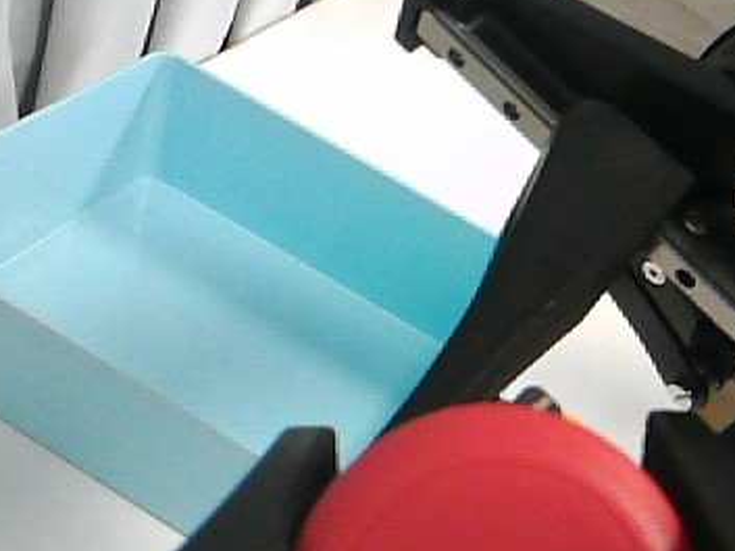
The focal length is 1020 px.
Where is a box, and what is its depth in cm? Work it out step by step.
Position in the image: (153, 271)
Endpoints: (47, 444), (261, 106)
Apparent size = sqrt((261 - 47)**2 + (444 - 106)**2) = 400 px
Physical size ~ 24.7 cm
Depth = focal length * physical size / apparent size = 1020 * 24.7 / 400 = 63.0 cm
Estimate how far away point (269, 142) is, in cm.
67.5
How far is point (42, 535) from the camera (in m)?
0.51
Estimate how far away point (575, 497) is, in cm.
9.1
